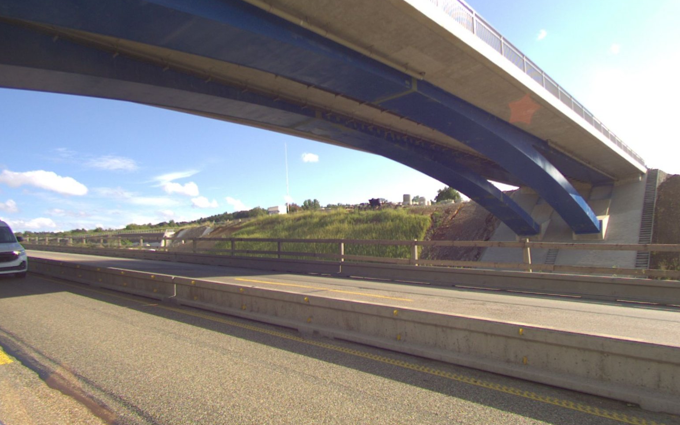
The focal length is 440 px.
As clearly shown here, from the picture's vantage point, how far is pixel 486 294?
34.7ft

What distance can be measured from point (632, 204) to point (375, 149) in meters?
29.2

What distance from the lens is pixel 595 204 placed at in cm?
4215

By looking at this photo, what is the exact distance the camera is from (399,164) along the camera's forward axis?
2804 centimetres

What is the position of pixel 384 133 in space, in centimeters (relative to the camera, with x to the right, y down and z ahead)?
(245, -416, 2374)

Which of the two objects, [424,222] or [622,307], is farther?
[424,222]

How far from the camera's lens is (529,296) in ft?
33.9

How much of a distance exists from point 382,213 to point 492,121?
130 feet

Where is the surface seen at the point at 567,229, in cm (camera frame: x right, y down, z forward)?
(2130, 156, 4068)

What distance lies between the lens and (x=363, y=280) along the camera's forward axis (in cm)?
1425

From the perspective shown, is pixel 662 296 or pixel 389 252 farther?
pixel 389 252

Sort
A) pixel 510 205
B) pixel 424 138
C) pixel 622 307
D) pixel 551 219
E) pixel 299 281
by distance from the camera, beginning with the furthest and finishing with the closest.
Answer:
pixel 551 219 → pixel 510 205 → pixel 424 138 → pixel 299 281 → pixel 622 307

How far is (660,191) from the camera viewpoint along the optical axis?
39.8 metres

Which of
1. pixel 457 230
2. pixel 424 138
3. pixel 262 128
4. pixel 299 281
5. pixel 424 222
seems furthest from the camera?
pixel 424 222

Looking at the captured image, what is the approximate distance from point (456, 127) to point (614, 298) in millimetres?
12803

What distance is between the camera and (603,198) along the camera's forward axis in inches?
1674

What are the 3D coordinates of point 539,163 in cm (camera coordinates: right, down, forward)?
(1218, -290, 2662)

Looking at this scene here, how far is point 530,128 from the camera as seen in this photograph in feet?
79.8

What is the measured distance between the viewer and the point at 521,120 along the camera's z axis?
22761mm

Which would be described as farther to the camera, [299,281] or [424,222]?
[424,222]

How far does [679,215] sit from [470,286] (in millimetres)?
34983

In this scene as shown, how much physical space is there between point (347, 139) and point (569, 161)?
1870 centimetres

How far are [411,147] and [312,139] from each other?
577cm
